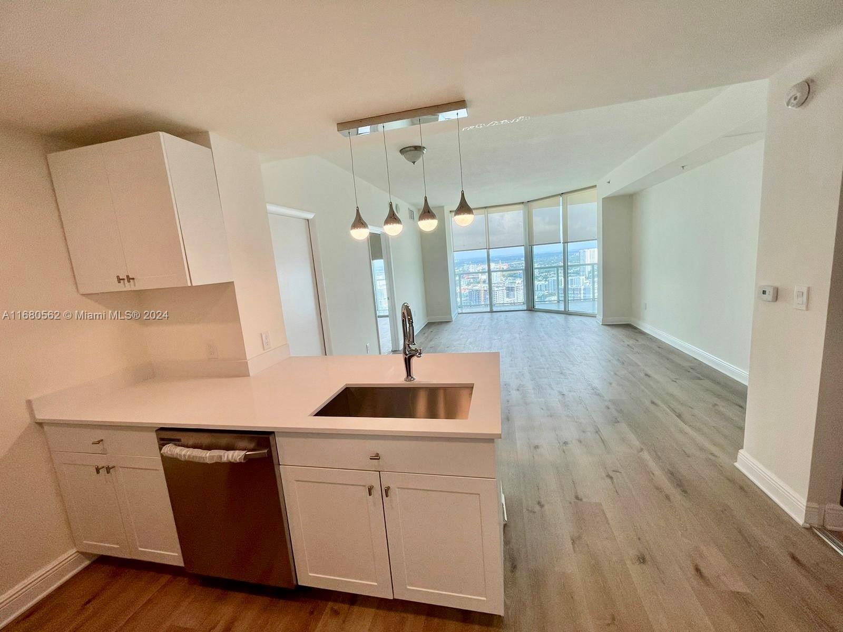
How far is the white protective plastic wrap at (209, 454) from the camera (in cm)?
148.9
